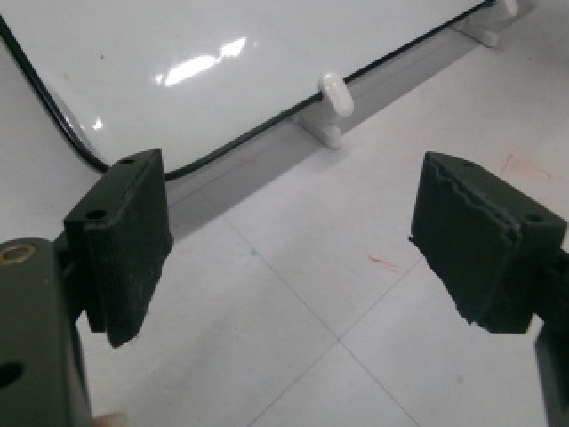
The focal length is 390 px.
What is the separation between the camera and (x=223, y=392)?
5.28 inches

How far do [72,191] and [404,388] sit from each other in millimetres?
163

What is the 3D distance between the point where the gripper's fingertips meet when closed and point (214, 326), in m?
0.068

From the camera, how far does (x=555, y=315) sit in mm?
75

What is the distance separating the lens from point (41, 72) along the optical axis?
0.124m

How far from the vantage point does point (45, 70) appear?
0.409 feet

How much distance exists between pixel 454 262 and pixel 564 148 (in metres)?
0.193

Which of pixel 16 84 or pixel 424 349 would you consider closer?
pixel 424 349

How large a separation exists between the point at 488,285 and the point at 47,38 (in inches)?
5.89

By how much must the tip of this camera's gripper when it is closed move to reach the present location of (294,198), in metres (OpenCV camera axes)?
(0.004, -0.003, 0.080)

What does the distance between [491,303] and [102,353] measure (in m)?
0.125

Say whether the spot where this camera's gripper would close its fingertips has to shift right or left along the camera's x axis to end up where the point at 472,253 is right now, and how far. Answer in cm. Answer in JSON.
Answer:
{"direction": "right", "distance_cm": 4.2}

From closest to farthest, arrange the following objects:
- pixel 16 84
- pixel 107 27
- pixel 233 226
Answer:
pixel 107 27
pixel 233 226
pixel 16 84

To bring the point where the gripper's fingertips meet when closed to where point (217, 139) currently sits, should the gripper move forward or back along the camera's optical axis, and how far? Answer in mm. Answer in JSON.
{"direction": "forward", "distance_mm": 49}

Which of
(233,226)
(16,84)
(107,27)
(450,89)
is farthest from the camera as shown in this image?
(450,89)

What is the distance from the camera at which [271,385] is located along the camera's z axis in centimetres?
13.8

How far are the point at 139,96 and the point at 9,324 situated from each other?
0.345 ft

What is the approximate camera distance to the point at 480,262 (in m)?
0.086

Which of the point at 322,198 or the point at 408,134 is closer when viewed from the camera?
the point at 322,198

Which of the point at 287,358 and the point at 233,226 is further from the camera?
the point at 233,226

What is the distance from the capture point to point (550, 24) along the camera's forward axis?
32.1 cm

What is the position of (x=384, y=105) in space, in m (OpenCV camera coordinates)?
(0.061, -0.065, 0.236)

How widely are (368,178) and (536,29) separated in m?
0.232

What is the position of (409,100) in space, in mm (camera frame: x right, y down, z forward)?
(77, -70, 242)

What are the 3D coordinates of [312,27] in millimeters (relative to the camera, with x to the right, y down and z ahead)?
(13, -88, 184)

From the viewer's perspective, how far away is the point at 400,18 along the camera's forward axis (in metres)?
0.215

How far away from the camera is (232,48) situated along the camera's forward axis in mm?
161
